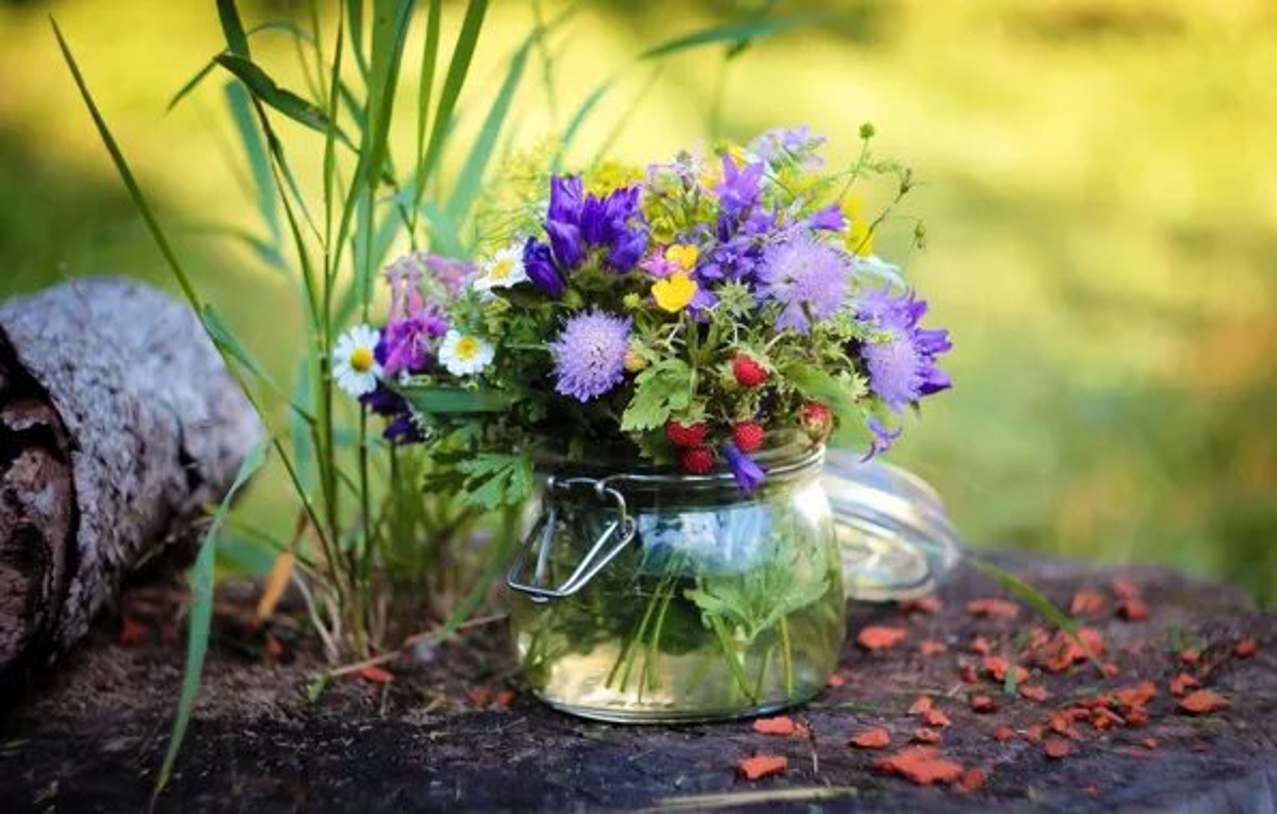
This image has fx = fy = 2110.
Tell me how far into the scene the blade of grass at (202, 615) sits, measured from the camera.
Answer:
Roughly 0.591 m.
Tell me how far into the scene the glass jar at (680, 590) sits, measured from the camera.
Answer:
Roughly 0.633 m.
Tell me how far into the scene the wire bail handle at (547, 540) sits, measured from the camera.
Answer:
Roughly 0.652 m.
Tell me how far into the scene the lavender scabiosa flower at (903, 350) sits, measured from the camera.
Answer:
Roughly 0.629 m.
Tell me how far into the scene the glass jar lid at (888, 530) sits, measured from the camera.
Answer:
Roughly 0.742 m.
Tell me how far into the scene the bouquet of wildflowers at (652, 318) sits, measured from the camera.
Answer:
Roughly 0.612 m.
